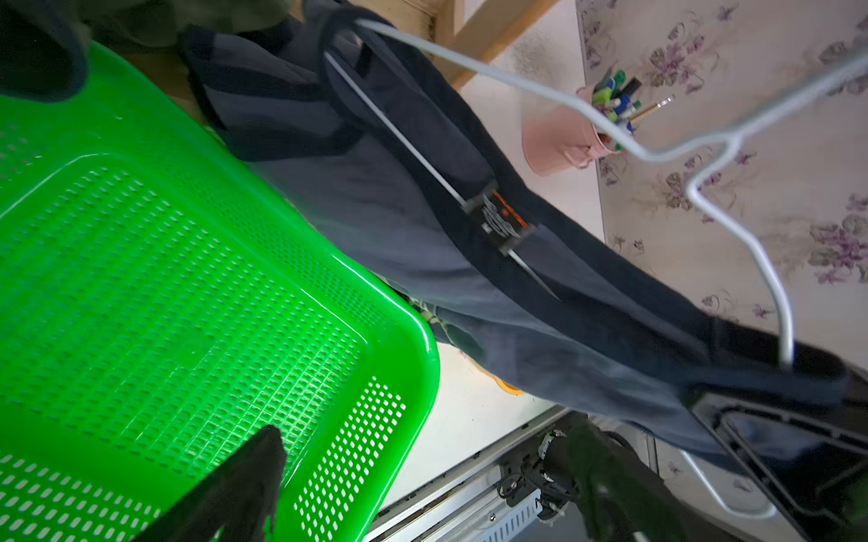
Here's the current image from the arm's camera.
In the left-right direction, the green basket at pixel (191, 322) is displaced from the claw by 21.2 cm left.
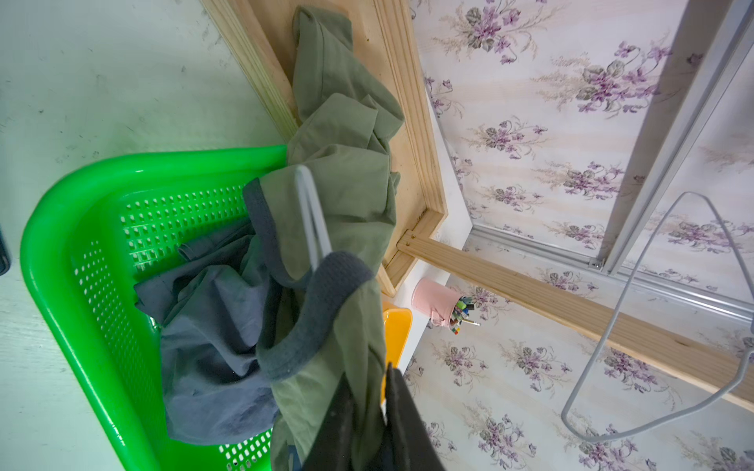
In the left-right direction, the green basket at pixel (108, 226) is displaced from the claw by 23.3 cm left.
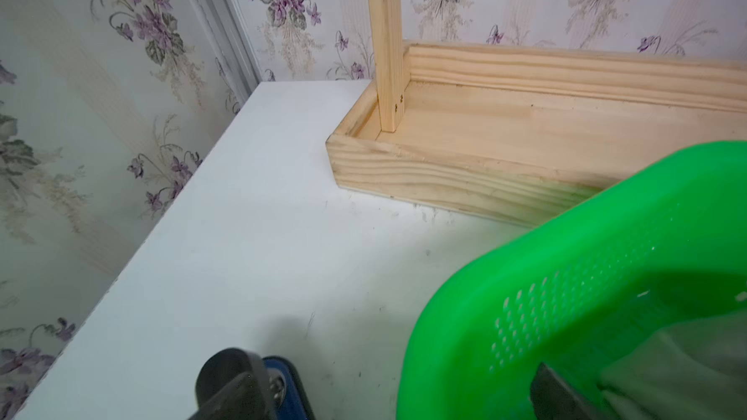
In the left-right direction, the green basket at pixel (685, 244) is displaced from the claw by 18.8 cm right.
